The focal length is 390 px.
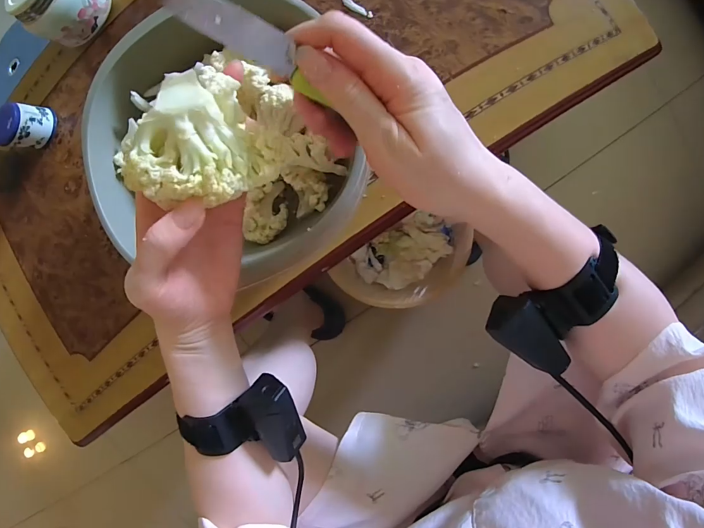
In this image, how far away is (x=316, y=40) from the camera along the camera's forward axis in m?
0.159

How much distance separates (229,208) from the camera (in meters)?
0.249

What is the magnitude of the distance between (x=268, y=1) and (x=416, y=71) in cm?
17.3

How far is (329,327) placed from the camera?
30.64 inches

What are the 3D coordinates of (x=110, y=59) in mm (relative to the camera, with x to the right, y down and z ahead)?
(-219, -198, 274)

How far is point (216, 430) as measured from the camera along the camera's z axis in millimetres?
253

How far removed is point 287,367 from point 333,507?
0.206 metres

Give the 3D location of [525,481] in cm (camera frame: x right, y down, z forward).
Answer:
(13.6, 16.2, 24.2)

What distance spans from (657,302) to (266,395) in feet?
0.963

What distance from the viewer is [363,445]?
41.0 cm

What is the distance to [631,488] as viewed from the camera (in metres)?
0.166

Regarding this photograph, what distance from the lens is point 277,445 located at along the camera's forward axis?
0.864 feet

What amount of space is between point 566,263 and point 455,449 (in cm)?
28.6

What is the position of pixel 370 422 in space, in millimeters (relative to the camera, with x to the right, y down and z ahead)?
(23, 187, 432)

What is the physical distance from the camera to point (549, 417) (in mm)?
338

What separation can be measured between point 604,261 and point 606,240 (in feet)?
0.065

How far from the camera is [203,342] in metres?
0.248
